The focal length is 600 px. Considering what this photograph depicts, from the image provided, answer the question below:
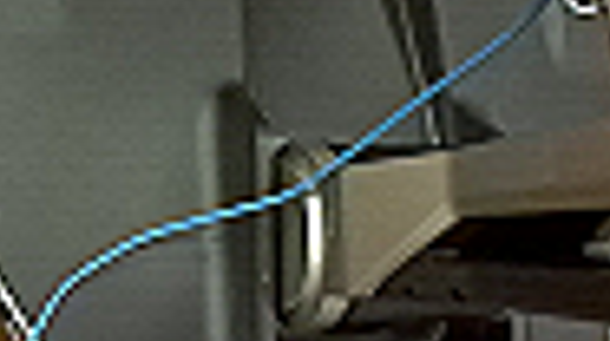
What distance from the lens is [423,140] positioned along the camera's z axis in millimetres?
541

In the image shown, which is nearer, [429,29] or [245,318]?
[245,318]

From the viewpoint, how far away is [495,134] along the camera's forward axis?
53.6cm

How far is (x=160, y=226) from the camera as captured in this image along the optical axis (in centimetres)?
39.4

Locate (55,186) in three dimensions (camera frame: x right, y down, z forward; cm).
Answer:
(-16.4, 1.1, 37.8)

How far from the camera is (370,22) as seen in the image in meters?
0.562

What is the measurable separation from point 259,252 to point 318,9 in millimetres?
253

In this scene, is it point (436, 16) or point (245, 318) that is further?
point (436, 16)

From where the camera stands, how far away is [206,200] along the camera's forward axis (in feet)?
1.341

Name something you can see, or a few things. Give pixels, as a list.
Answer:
- thin blue cable [186,226]

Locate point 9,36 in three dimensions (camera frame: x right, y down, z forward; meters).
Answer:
(-0.204, -0.093, 0.390)

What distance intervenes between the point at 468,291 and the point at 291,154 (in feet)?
0.454

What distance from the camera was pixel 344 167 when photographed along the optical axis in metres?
0.348

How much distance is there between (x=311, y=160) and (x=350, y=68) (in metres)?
0.184

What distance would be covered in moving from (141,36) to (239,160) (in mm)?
120

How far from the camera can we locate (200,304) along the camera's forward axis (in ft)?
1.268

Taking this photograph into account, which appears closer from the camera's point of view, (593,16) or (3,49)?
(3,49)

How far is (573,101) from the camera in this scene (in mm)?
598
